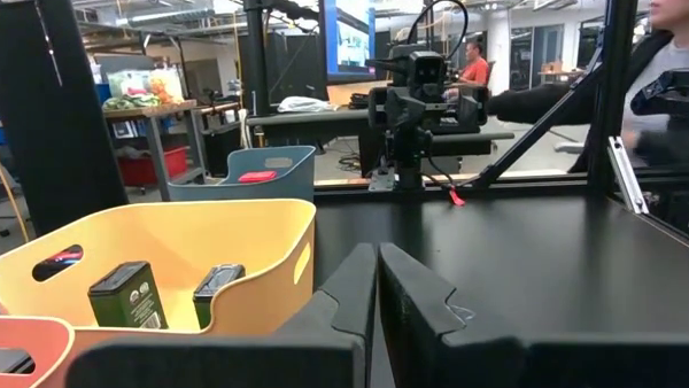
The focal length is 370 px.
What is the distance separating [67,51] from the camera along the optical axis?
7.912 ft

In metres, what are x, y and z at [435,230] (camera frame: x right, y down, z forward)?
(0.146, 0.058, 0.598)

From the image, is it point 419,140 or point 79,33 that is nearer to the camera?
point 419,140

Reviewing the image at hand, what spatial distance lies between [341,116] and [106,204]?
2.37 metres

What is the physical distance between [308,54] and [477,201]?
0.93m

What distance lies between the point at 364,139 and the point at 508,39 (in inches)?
175.85

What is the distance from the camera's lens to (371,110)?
565mm

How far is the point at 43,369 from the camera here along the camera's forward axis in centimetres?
23.9

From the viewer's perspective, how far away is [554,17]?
14.906 ft

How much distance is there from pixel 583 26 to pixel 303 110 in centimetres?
481.5

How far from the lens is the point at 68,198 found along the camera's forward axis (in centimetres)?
277.3

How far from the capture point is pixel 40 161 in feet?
9.03

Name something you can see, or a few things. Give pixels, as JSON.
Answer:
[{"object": "person", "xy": [672, 52]}]

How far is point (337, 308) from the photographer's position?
0.218 ft

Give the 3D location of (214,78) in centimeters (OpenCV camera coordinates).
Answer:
(-192.0, -170.0, 544.3)

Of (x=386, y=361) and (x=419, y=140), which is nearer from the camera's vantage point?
(x=386, y=361)

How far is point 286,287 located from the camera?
0.30 m
